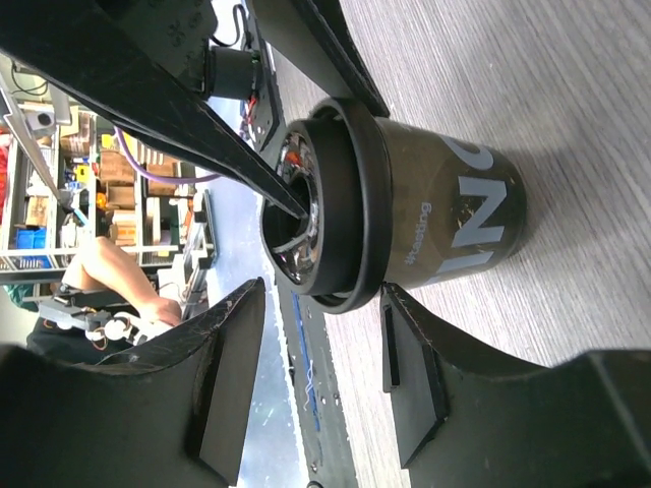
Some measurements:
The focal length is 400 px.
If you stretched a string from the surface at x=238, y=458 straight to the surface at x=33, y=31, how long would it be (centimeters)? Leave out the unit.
11.5

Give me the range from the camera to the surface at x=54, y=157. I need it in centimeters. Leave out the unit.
364.3

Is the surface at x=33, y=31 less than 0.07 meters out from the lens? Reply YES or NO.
NO

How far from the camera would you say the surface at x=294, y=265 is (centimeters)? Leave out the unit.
17.1

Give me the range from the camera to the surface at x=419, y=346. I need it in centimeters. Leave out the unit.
8.6

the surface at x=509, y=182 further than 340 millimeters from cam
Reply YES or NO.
NO

